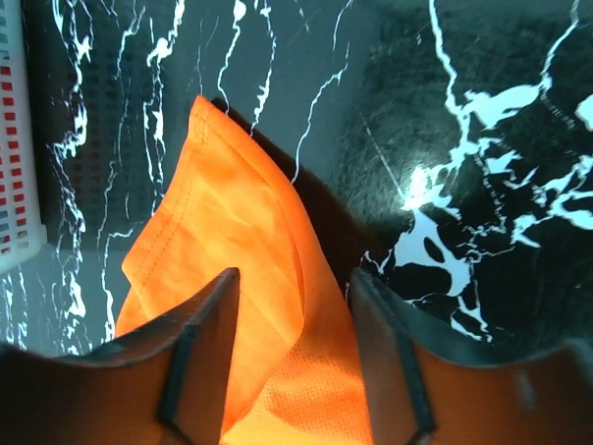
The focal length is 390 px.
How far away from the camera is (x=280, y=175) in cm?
16.0

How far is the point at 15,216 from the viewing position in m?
0.30

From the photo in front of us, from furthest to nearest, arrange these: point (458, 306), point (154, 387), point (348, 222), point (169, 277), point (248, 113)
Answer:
point (169, 277) > point (248, 113) > point (348, 222) > point (458, 306) > point (154, 387)

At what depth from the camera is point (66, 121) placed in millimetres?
275

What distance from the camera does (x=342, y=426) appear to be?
0.497ft

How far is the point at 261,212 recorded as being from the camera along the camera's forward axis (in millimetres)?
167

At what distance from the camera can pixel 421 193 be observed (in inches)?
5.17

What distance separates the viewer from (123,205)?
0.25 metres

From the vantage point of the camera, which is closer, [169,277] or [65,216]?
[169,277]

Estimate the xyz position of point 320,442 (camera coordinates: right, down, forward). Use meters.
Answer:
(0.010, 0.091, 0.157)

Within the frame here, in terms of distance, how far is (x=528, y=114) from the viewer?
0.11m

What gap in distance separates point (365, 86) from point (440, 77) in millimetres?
26

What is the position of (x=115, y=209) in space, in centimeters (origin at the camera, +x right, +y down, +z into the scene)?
(-12.1, -0.9, 25.7)

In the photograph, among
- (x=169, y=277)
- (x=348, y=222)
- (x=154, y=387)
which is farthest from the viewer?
(x=169, y=277)

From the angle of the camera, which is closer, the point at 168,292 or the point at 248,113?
the point at 248,113

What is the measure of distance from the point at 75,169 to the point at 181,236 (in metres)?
0.14

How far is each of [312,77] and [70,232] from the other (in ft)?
0.83

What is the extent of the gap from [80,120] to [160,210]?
0.372 ft

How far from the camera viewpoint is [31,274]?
380 mm

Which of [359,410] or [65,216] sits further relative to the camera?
[65,216]

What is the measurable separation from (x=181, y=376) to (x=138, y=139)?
0.600 feet

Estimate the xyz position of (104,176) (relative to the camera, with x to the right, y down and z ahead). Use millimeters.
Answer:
(-128, -31, 257)

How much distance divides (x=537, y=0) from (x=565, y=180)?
0.05 m
